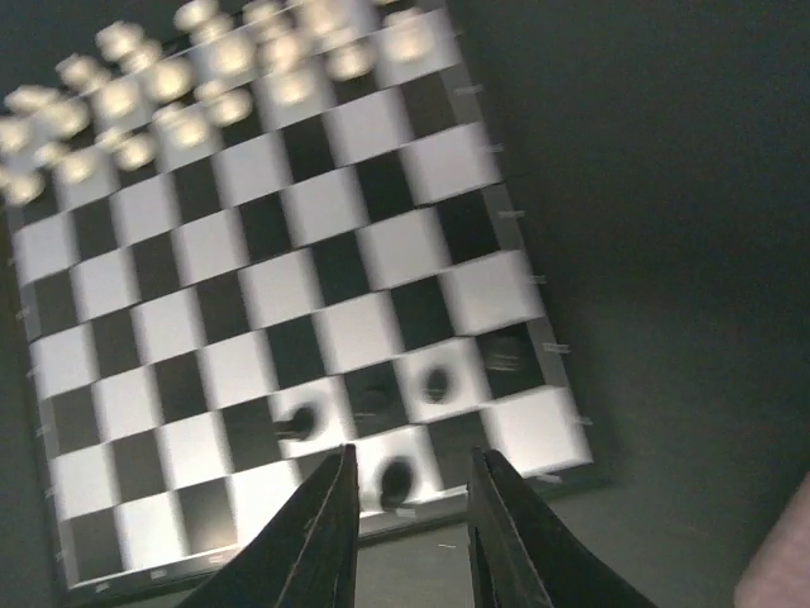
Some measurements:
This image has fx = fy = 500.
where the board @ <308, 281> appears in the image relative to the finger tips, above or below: above
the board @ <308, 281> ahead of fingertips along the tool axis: 0.146 m
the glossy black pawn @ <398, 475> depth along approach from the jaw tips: 0.090 m
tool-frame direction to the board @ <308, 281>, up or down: down
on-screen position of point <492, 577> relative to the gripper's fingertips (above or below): below
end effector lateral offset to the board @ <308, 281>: left by 0.049 m
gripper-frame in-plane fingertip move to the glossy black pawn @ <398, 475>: left by 0.005 m; down by 0.089 m
